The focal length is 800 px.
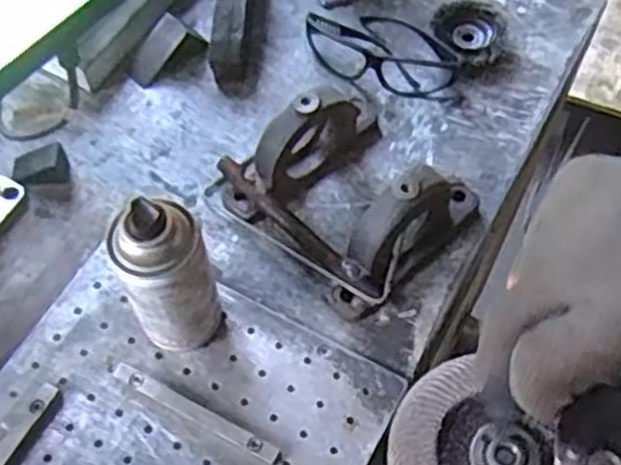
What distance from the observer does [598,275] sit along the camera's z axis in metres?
0.26

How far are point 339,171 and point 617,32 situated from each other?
69.7 cm

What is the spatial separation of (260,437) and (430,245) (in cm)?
20.3

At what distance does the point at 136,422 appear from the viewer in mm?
588

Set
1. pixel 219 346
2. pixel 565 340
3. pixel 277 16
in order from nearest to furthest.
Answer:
pixel 565 340 → pixel 219 346 → pixel 277 16

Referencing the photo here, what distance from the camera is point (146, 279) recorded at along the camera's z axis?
50.5 centimetres

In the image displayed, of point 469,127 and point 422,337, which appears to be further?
point 469,127

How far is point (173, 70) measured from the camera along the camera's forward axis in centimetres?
76.3

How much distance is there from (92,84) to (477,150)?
14.20 inches

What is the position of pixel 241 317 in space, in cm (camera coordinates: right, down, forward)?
(-5.4, 6.6, 62.6)

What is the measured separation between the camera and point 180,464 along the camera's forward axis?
0.57 m

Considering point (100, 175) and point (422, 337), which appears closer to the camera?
point (422, 337)

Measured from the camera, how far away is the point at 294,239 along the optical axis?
0.64 m

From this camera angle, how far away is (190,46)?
2.523 ft

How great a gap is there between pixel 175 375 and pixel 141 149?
0.722 ft

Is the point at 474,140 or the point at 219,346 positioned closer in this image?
the point at 219,346

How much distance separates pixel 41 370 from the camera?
0.61m

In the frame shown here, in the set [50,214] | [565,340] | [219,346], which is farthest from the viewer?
[50,214]

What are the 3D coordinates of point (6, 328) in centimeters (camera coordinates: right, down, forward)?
(-23.8, 7.5, 64.1)

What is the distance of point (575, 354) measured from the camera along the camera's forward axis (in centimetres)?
25.6

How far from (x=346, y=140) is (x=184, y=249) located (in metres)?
0.22

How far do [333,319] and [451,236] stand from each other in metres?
0.12

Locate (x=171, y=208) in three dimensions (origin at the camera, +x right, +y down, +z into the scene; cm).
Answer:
(-8.8, -1.5, 51.4)
